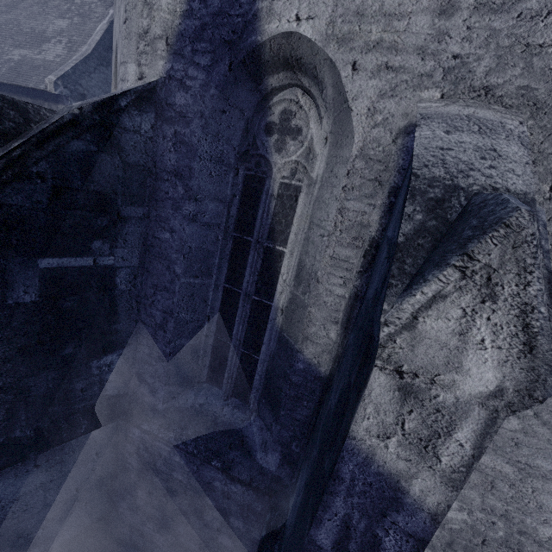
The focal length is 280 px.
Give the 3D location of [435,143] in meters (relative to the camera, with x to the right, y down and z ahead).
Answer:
(0.92, -0.77, 1.60)

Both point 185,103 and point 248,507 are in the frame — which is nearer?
point 185,103

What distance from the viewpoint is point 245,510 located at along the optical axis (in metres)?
3.01

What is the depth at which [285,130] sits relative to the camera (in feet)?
8.18

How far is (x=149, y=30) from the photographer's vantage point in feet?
7.89

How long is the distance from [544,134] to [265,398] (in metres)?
3.14

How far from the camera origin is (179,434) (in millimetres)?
3191

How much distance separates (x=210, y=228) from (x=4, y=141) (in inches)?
62.8

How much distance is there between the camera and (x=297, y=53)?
2.16 meters

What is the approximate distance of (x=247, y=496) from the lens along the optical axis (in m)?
2.95

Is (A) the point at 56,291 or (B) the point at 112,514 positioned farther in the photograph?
(B) the point at 112,514

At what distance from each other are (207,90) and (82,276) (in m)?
2.02

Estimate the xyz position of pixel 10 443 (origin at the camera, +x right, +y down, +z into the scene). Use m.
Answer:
(-2.54, 1.60, 2.64)

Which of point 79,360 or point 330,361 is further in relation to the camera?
point 79,360

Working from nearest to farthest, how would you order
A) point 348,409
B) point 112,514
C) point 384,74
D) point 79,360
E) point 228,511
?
point 348,409 < point 384,74 < point 79,360 < point 228,511 < point 112,514

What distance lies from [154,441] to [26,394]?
1.39m

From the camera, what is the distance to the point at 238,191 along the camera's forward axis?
275 centimetres

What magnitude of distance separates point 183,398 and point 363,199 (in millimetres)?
3013

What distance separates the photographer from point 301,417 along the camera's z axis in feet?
8.98

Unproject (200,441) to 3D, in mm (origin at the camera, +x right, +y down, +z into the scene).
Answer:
(-857, 1876, 3135)

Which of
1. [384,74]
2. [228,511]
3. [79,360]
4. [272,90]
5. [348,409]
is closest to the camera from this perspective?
[348,409]

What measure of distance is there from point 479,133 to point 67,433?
443cm

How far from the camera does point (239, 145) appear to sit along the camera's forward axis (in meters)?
2.60
